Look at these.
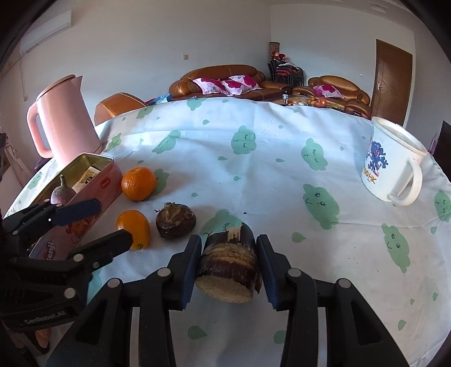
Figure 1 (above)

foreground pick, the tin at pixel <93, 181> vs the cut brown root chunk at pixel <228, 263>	cut brown root chunk
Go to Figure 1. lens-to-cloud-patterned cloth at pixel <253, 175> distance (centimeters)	22.2
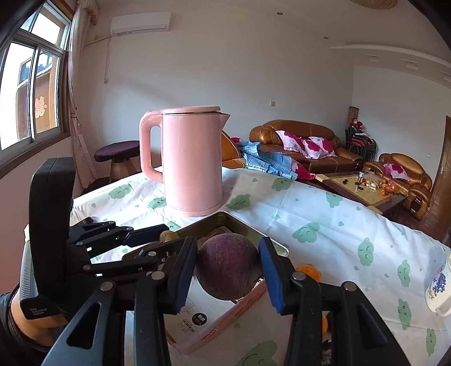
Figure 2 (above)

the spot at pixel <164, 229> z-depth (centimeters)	19.4
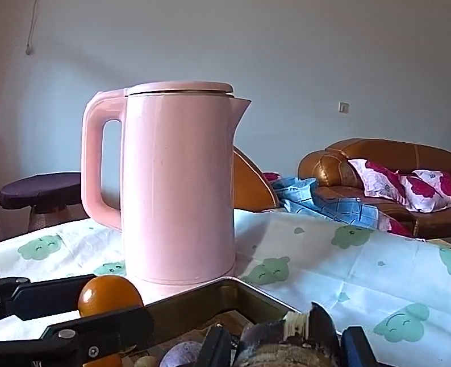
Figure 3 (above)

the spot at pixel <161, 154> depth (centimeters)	35.3
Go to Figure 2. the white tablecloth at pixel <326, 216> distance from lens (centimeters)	34.1
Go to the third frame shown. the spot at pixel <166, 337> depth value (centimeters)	28.1
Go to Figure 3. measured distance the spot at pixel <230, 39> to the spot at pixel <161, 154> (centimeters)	239.2
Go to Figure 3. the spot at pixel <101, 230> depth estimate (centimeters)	50.2
